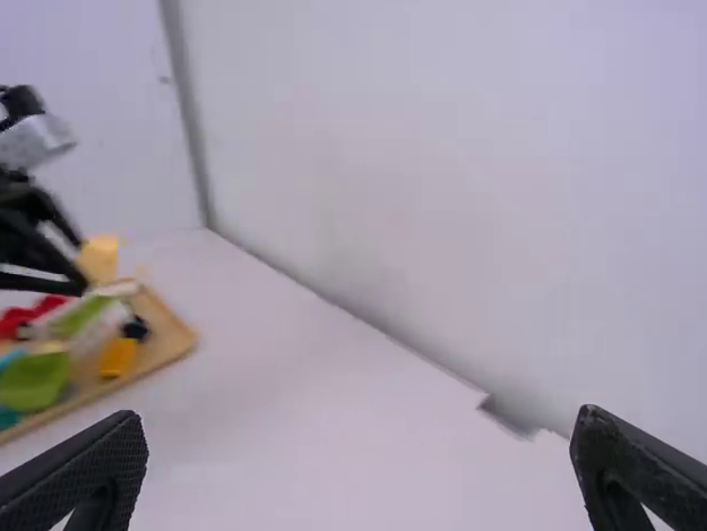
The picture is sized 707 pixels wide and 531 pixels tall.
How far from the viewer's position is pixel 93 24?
2.365 feet

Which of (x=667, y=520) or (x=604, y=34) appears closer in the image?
(x=667, y=520)

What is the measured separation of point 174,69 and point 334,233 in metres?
0.47

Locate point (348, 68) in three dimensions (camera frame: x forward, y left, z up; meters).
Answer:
(0.562, 0.006, 0.249)

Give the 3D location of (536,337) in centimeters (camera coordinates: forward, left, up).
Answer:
(48.6, -20.2, -8.0)

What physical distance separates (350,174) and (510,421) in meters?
0.38

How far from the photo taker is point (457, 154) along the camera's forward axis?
0.49 metres

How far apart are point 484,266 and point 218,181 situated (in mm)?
606

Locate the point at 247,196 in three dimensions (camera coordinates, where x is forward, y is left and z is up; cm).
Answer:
(84.2, 20.1, 13.0)

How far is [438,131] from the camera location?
0.49 meters

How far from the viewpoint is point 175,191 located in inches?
35.82

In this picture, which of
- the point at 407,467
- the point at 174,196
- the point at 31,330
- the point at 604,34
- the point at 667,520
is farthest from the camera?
the point at 174,196

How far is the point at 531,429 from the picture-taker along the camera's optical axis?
0.49 meters

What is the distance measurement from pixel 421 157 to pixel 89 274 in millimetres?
363

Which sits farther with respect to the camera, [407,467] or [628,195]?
[407,467]

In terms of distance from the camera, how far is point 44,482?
0.07 meters

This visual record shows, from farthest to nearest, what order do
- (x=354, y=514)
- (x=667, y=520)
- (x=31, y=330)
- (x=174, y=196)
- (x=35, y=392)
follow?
(x=174, y=196) → (x=31, y=330) → (x=35, y=392) → (x=354, y=514) → (x=667, y=520)

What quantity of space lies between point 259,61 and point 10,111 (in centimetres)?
44.6

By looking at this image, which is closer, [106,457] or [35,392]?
[106,457]

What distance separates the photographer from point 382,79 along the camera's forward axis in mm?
530

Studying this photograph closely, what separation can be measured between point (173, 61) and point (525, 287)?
2.450 ft

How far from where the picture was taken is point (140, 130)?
0.82 metres

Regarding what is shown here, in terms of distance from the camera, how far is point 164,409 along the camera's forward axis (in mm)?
515
